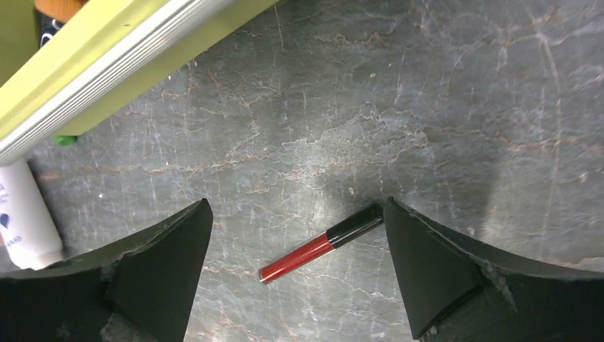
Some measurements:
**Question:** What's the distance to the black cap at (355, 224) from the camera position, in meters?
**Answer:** ~0.192 m.

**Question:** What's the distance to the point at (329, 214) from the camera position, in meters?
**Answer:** ~0.211 m.

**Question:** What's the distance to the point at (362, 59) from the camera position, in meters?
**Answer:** ~0.194 m.

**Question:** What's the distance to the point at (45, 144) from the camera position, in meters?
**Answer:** ~0.358 m.

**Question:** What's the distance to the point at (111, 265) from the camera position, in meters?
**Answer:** ~0.073 m.

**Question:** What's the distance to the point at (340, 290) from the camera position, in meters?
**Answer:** ~0.211 m.

